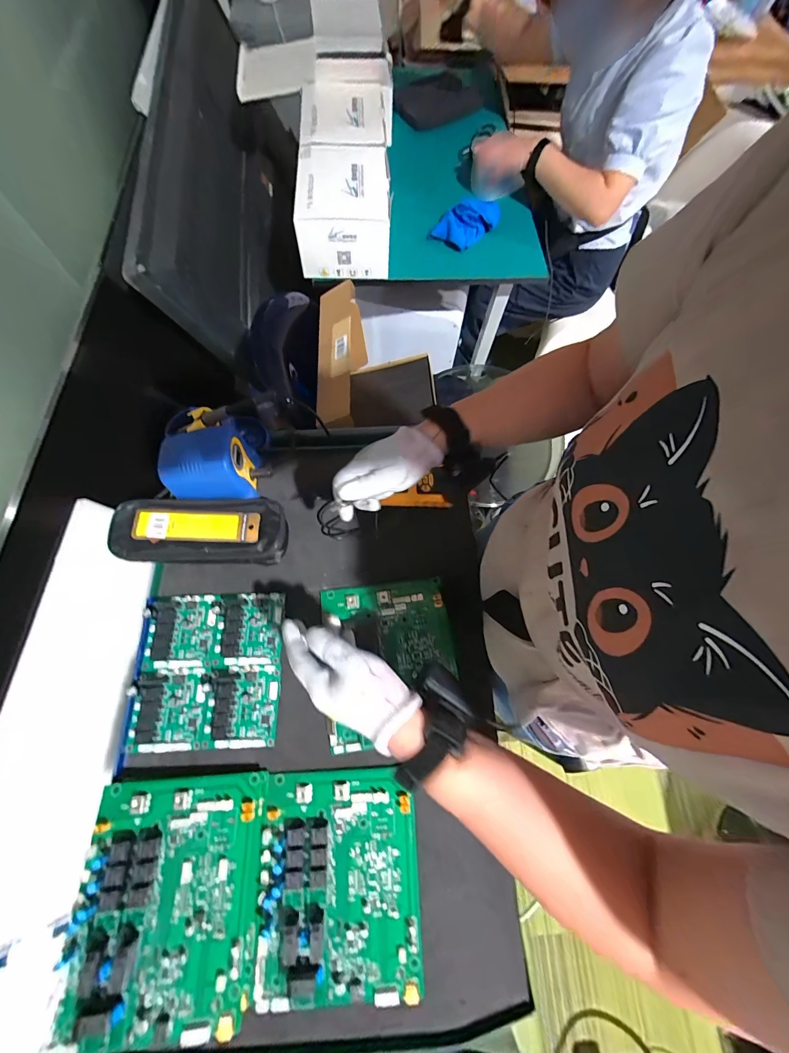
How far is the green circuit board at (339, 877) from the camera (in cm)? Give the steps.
Edges: (334, 771), (334, 1007)
Real span: about 25.9 cm
Apparent span = 1007 - 771 = 236 px
Focal length: about 360 px
Distance from the camera = focal length * real span / apparent span = 360 * 25.9 / 236 = 39.5 cm
